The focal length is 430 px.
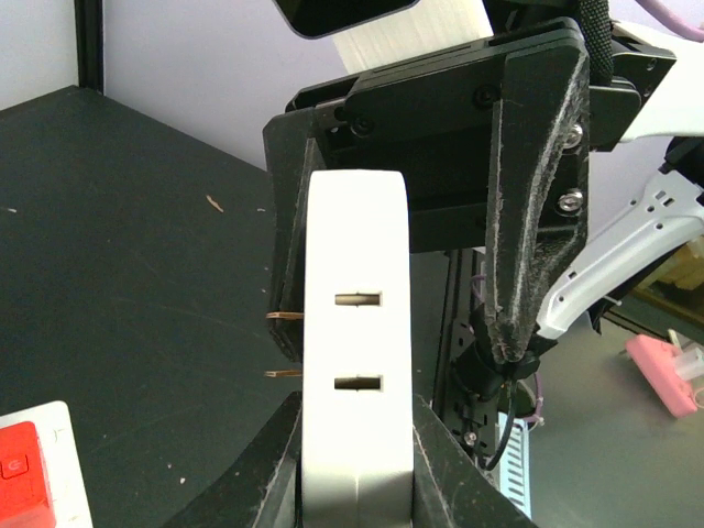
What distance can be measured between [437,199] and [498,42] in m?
0.054

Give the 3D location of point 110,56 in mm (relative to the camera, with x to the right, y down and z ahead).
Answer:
(-424, -368, 748)

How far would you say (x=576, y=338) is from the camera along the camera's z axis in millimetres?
742

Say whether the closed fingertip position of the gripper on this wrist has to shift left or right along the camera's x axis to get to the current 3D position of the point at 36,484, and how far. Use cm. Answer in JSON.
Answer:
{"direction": "left", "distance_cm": 20.0}

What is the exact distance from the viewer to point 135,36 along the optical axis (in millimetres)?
718

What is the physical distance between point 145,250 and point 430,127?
49.5 cm

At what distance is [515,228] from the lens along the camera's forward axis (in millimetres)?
100

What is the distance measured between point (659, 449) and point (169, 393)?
2.203 feet

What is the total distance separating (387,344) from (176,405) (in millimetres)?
409

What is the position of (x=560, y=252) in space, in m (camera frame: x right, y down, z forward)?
(0.058, -0.004, 0.121)

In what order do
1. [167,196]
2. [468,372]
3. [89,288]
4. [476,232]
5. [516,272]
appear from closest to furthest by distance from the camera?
[516,272]
[476,232]
[89,288]
[468,372]
[167,196]

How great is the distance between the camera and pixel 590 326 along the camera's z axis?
2.573 feet

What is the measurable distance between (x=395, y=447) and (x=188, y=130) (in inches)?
32.66

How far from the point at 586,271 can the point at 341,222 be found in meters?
0.450

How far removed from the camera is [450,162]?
0.488 feet

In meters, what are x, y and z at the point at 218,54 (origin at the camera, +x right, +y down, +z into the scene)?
(-0.221, -0.348, 0.703)

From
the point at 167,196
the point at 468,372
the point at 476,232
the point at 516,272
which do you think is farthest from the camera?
the point at 167,196

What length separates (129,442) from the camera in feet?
1.257

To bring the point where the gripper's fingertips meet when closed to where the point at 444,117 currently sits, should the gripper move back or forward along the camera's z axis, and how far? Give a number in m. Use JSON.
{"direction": "forward", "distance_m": 0.040}

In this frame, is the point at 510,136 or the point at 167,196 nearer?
the point at 510,136

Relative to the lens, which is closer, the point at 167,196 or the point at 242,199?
the point at 167,196

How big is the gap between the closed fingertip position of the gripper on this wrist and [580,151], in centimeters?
8.7

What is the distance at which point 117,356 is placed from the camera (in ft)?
1.423

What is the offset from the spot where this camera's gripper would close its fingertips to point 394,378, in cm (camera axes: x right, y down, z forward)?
(0.6, -1.4, -2.2)

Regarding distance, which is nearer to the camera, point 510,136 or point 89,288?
point 510,136

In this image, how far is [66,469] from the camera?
329mm

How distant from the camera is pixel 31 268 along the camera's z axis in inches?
18.36
